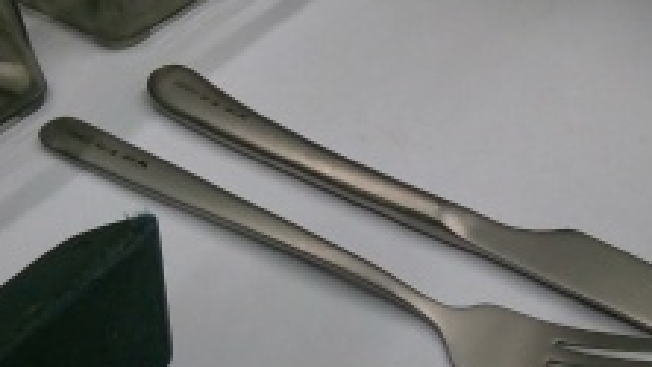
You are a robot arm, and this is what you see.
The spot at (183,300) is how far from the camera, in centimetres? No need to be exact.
~16 centimetres

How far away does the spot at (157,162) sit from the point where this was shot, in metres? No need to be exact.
~0.19 metres

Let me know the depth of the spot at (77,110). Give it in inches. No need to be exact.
~8 inches

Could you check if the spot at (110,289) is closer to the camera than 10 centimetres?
Yes

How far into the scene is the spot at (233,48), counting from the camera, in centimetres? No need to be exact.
~23 centimetres

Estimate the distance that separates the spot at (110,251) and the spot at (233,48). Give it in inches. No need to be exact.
~7 inches

